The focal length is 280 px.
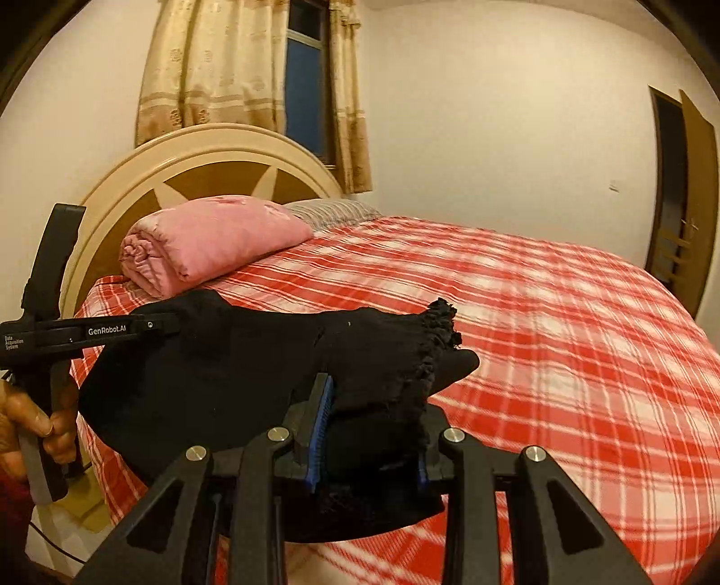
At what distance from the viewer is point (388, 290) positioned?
586 millimetres

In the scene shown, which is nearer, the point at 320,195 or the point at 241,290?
the point at 241,290

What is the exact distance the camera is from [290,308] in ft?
1.746

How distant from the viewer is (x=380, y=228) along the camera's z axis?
1.159 meters

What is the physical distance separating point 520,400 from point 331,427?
30.2cm

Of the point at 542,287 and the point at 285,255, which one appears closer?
the point at 542,287

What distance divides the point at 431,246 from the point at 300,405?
0.886 m

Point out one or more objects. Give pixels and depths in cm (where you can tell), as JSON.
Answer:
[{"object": "round headboard", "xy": [212, 162], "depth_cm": 94.2}, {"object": "pants", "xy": [252, 374]}, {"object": "curtained window", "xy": [306, 86]}, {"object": "striped pillow", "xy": [333, 209], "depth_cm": 120.4}]

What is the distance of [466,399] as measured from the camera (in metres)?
0.311

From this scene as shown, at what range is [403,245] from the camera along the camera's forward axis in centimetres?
90.3

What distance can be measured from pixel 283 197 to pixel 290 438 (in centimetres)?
148.4

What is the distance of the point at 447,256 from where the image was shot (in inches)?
31.78

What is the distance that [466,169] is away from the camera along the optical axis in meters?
1.592

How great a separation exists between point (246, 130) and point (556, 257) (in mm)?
1457

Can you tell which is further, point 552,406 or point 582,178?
point 582,178

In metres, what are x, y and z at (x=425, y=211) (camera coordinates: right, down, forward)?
(0.435, -0.677, 1.792)

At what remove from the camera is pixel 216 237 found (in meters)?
0.616

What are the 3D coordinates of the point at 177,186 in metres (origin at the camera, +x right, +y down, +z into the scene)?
(-0.740, -0.493, 0.846)
